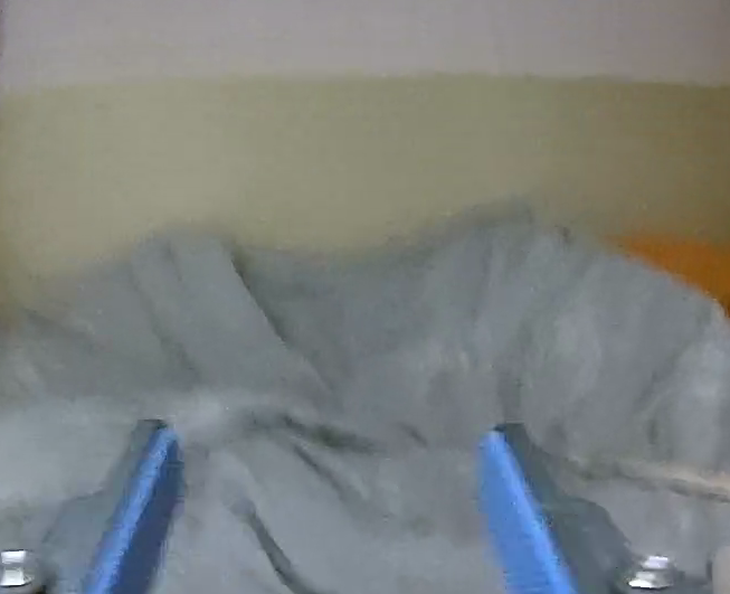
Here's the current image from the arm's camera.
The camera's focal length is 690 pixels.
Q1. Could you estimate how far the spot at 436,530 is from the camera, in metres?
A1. The spot at 436,530 has a depth from the camera of 0.559 metres.

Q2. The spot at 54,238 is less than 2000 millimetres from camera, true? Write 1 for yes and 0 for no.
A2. 1

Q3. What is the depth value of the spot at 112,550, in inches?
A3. The spot at 112,550 has a depth from the camera of 3.3 inches.

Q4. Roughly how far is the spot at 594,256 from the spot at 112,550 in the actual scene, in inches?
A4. Measured point to point, the spot at 594,256 and the spot at 112,550 are 36.2 inches apart.

